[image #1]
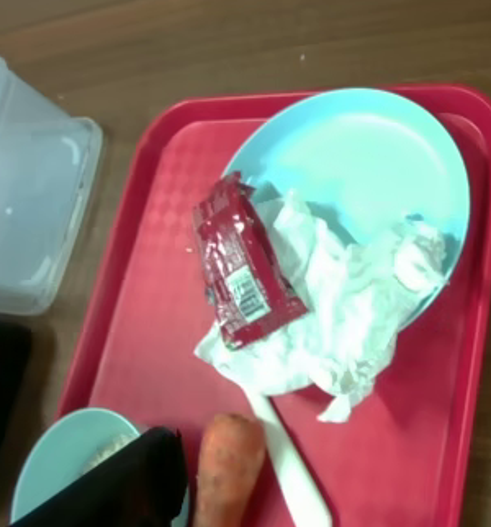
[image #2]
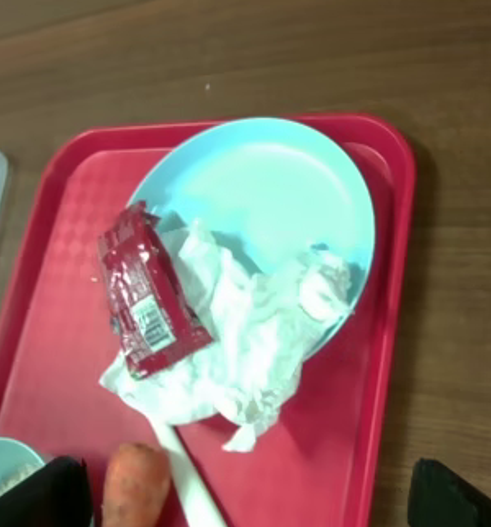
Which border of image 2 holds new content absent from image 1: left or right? right
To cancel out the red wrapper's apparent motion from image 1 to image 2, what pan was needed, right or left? left
